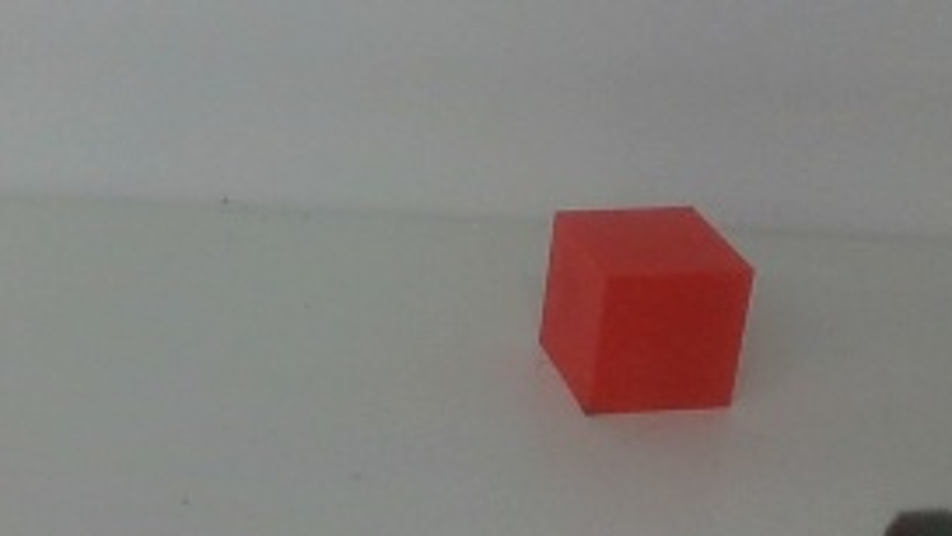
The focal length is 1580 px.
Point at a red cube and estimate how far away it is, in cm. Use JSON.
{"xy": [649, 296], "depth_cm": 51.1}
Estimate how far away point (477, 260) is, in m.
0.636
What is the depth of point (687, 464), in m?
0.511
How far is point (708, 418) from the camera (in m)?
0.536
